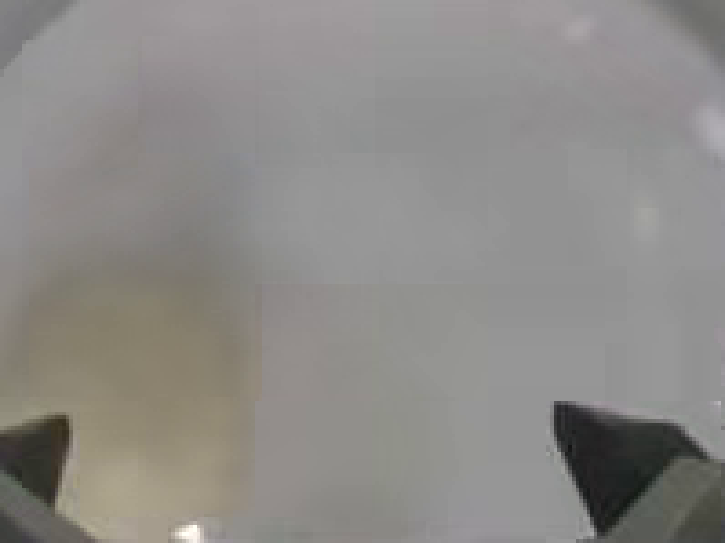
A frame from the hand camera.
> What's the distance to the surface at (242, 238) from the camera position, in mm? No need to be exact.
377mm.
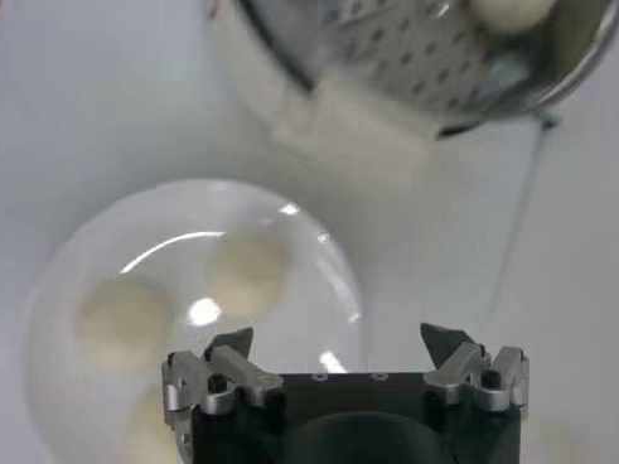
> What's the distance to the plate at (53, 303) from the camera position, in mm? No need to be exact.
356mm.
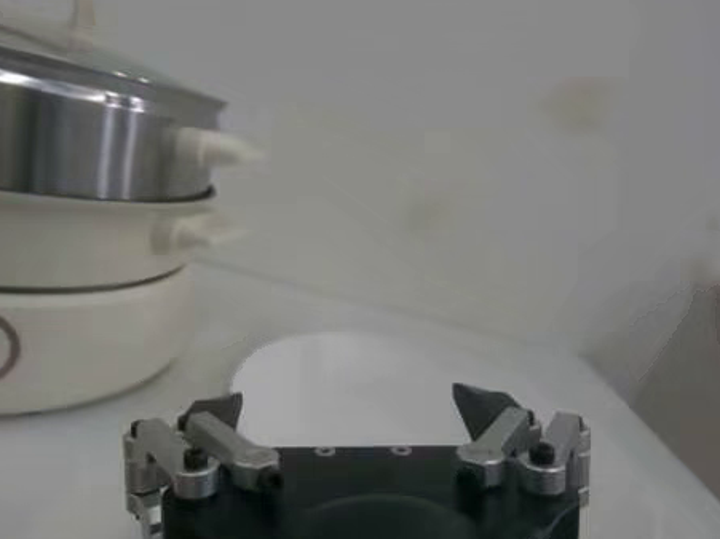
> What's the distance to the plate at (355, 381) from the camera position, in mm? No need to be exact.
487mm.
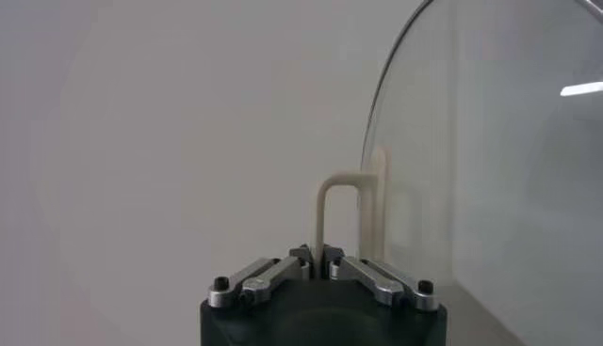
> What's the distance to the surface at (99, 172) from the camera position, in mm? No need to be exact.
561mm.
